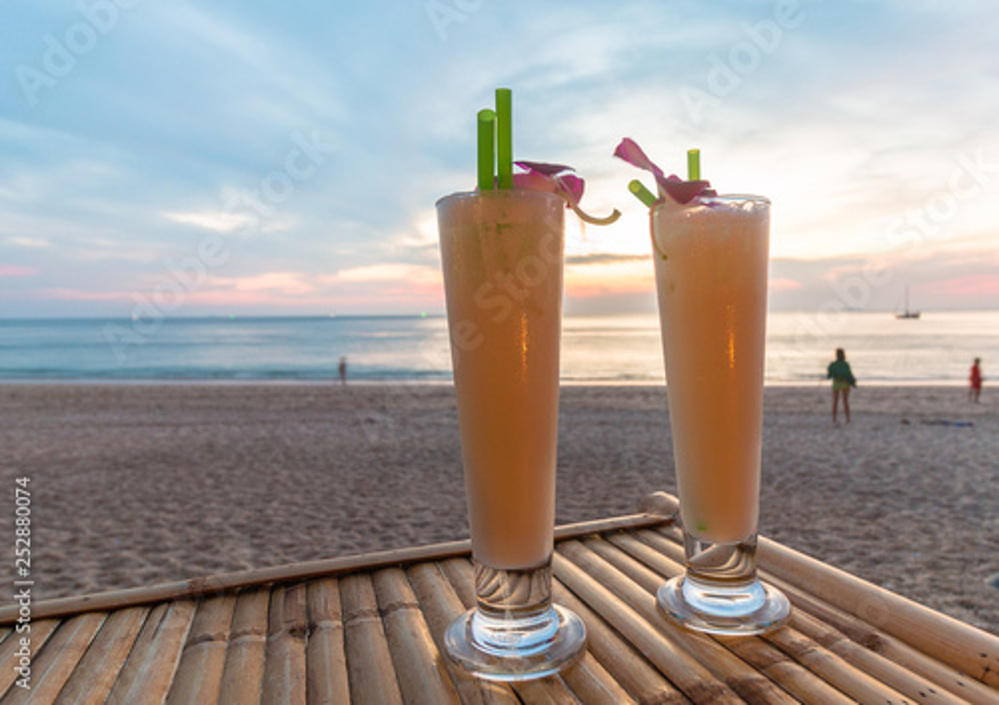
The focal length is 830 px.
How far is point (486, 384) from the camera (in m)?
0.41
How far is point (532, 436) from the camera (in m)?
0.41
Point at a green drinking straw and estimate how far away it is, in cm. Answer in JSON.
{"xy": [504, 136], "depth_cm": 40.7}
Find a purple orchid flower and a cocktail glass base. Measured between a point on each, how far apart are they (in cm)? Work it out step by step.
Purple orchid flower: at (558, 186), depth ≈ 41.5 cm
Cocktail glass base: at (514, 628), depth ≈ 41.4 cm
Offset in the image plane ≈ 22.1 cm
Depth offset = 41.5 - 41.4 = 0.1 cm
Distance = √(offset in the image plane² + depth offset²) = √(22.1² + 0.1²) = 22.1 cm
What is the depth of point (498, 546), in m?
0.41
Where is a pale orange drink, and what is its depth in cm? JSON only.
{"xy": [716, 406], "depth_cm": 45.0}
